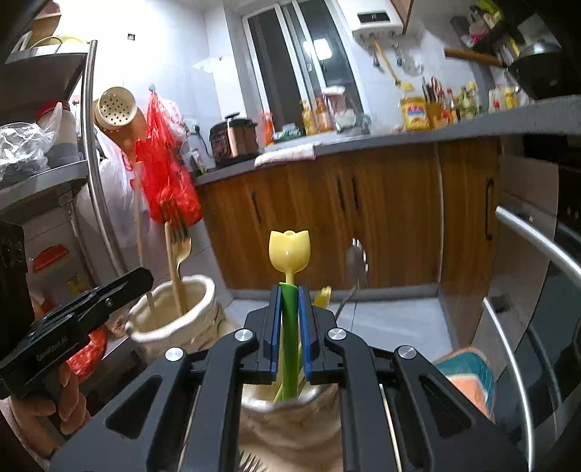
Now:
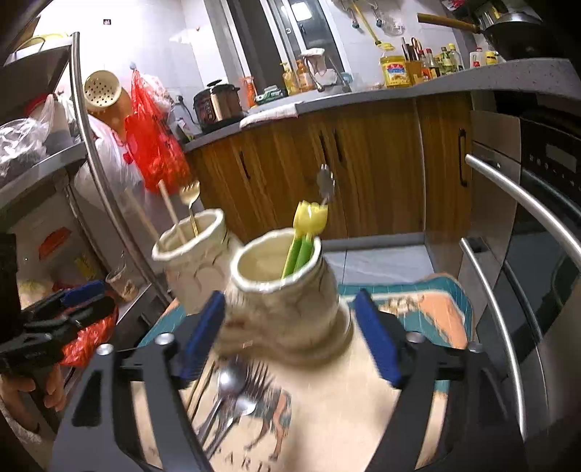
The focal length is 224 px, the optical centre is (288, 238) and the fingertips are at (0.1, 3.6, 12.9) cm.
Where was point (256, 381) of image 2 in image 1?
[243, 470]
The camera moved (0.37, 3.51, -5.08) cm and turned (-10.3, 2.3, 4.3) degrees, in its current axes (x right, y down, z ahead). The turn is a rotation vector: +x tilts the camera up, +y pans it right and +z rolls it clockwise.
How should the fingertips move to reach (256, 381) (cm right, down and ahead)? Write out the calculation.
Same point in image 1: (243, 470)
Lens distortion: too large to triangulate
Estimated depth ≈ 20.0 cm
Right of the camera ≈ -3.4 cm
Down from the camera ≈ 15.2 cm
From the fingertips = (right, down, depth) - fingertips = (-3.4, 15.2, 20.0) - (0.1, 3.6, 12.9) = (-3.5, 11.6, 7.1) cm
Between the fingers? no
